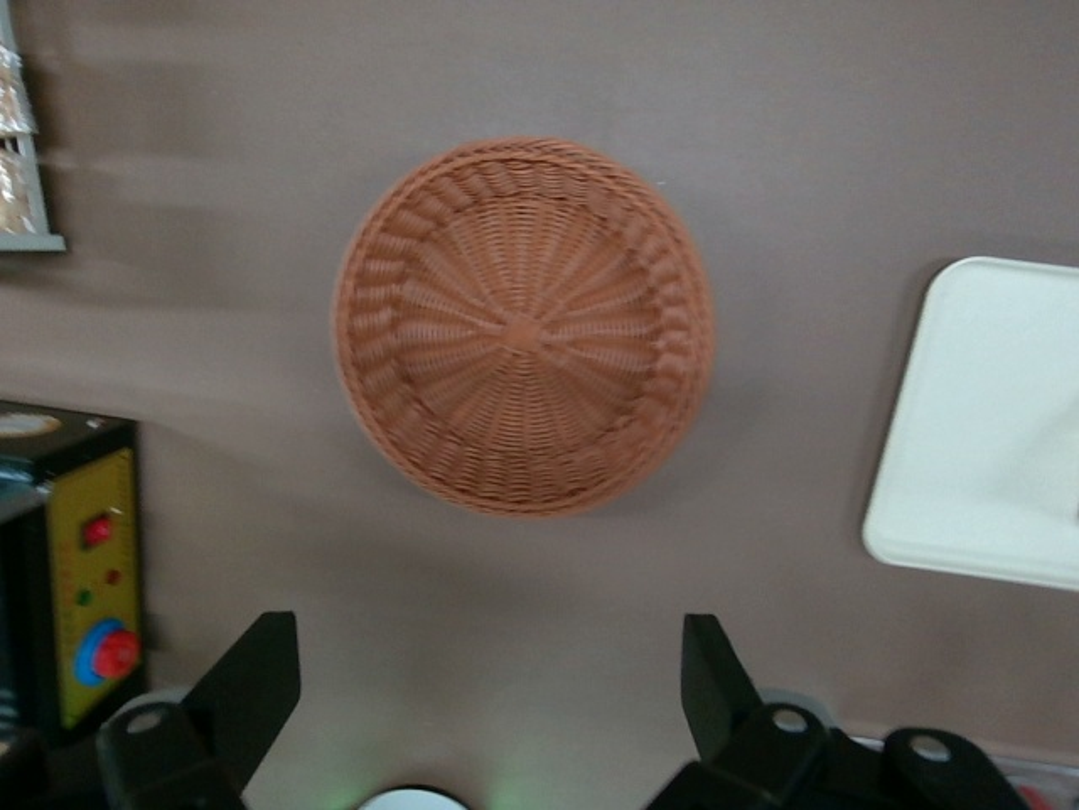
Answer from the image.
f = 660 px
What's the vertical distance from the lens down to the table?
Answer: about 55.1 cm
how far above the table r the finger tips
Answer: about 40.7 cm
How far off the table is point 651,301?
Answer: about 1.6 cm
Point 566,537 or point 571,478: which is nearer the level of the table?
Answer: point 566,537
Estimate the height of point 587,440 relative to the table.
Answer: about 1.5 cm
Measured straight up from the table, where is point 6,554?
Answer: about 13.5 cm
